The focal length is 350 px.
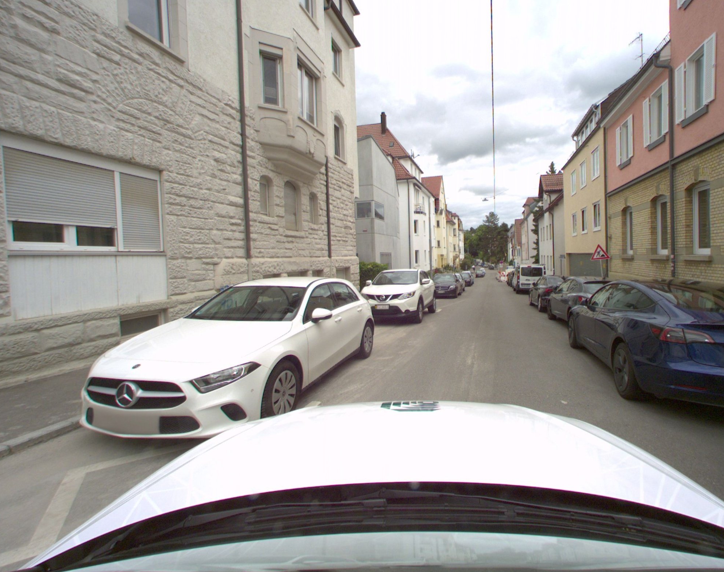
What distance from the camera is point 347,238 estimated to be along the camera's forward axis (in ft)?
49.8

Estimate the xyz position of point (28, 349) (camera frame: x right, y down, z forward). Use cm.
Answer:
(-425, 79, 518)

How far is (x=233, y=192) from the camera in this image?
877cm

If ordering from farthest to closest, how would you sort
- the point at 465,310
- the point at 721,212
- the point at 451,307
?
the point at 451,307 → the point at 465,310 → the point at 721,212

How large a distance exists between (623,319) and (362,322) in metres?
3.76

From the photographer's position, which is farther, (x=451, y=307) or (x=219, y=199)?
(x=451, y=307)

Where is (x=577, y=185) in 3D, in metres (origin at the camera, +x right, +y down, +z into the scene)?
(13.84, -6.36, 20.90)

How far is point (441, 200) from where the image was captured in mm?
57509

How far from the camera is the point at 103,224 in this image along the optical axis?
6.16 metres

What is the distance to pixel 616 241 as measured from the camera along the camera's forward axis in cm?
1471

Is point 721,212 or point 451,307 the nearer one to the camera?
point 721,212

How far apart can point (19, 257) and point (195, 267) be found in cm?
280

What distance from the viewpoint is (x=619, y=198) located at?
1406 cm

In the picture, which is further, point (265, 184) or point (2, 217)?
point (265, 184)

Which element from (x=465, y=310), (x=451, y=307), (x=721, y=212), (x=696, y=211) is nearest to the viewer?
(x=721, y=212)

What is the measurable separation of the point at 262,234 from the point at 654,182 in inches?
506

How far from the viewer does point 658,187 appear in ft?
34.3

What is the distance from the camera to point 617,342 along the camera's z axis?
14.3ft

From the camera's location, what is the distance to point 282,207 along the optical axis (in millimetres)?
10692

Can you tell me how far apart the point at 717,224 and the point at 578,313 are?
5242mm

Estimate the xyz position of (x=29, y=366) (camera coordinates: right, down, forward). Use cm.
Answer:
(-425, 101, 521)

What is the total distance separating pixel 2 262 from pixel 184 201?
3019mm

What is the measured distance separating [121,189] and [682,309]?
8.24m
